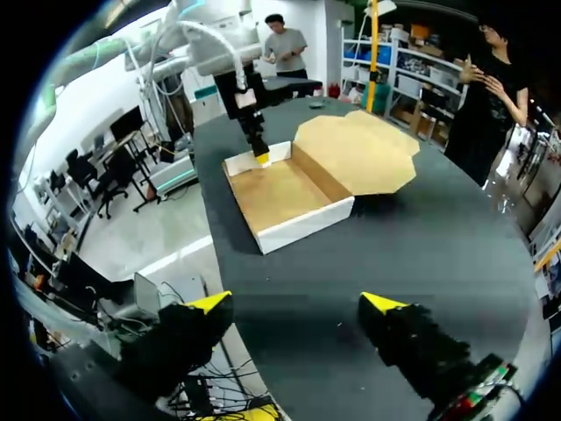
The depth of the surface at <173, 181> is 1.416m.
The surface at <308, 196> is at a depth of 0.308m.
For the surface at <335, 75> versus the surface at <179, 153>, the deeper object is the surface at <335, 75>.
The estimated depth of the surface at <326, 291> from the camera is 0.209m.
